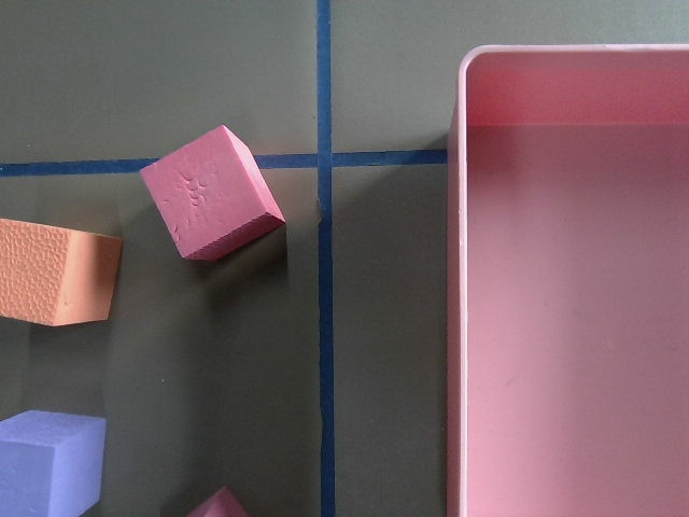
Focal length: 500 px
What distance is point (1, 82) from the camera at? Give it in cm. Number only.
37.8

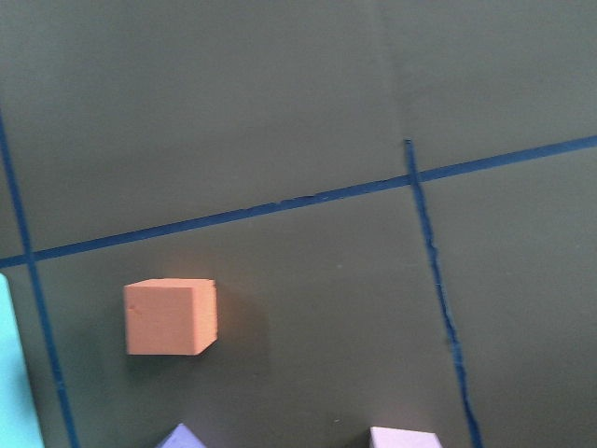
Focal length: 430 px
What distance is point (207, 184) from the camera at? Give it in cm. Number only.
43.2

